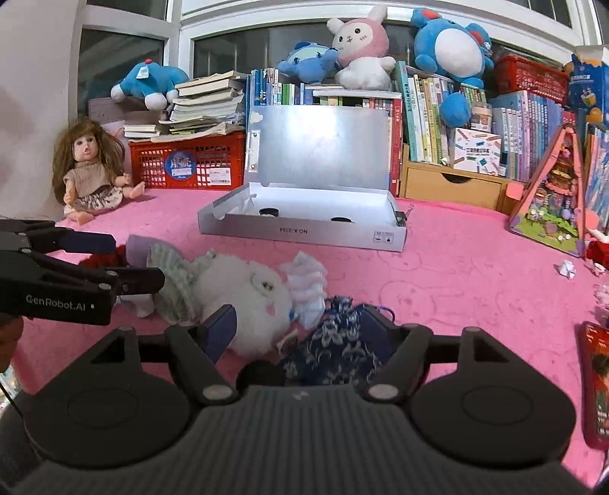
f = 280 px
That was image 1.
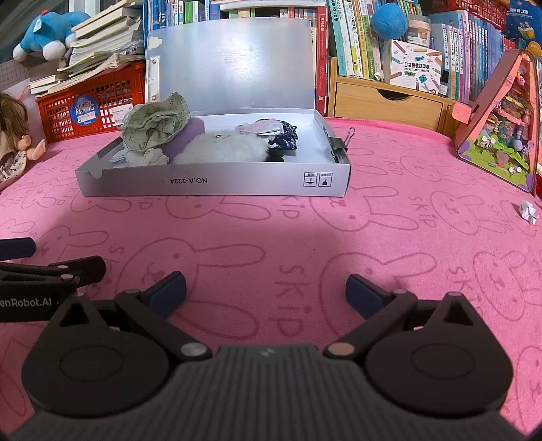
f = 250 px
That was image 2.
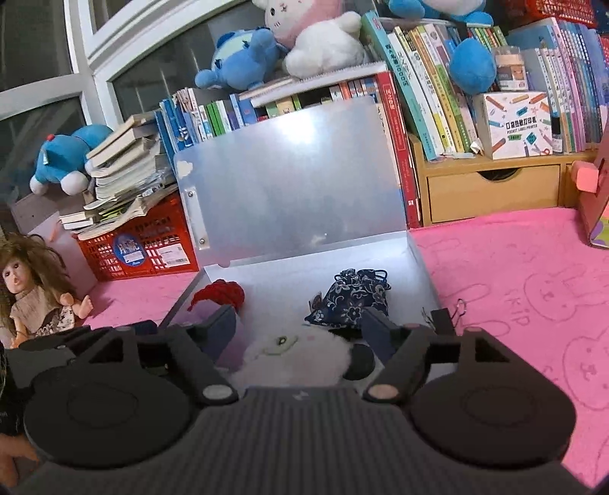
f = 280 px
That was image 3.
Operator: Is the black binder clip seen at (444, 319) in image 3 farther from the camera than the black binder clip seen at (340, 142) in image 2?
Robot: No.
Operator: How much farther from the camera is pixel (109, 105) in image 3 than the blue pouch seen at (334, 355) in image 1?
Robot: 18 in.
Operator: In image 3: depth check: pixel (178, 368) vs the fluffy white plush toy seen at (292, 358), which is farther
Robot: The fluffy white plush toy seen at (292, 358).
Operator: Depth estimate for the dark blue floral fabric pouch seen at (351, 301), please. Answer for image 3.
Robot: 10 in.
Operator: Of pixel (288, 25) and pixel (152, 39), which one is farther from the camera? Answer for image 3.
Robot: Pixel (152, 39).
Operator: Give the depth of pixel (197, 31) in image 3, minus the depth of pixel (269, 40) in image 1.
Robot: -11 in.
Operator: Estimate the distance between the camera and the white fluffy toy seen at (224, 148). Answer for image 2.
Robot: 10 in.
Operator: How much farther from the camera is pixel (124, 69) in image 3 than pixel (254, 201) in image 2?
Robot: 13 in.
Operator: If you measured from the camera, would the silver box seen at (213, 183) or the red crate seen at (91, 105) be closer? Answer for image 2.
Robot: The silver box.
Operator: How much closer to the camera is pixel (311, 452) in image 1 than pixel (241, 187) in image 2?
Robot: 8 in.
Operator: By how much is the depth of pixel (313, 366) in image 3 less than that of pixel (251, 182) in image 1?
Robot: 16 in.
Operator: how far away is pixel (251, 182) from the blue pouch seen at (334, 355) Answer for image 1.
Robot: 20 in.
